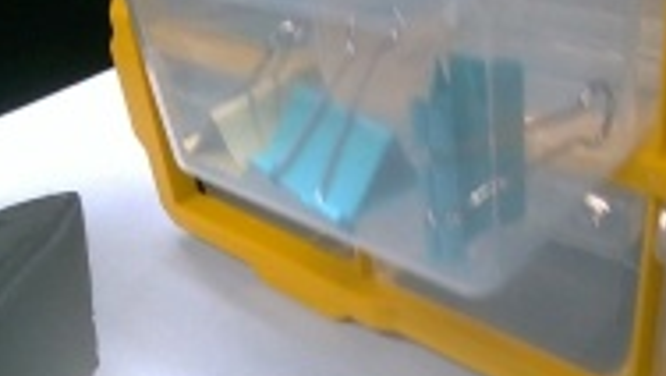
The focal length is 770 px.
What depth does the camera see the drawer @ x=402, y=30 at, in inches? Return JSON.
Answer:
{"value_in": 5.2}
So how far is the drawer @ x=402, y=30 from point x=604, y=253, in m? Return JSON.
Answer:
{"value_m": 0.138}
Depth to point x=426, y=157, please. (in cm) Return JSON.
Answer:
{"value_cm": 16.3}
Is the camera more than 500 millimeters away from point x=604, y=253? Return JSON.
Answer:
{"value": false}
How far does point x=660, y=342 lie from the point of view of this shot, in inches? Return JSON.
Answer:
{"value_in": 9.4}
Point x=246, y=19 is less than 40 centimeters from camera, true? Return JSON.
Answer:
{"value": true}
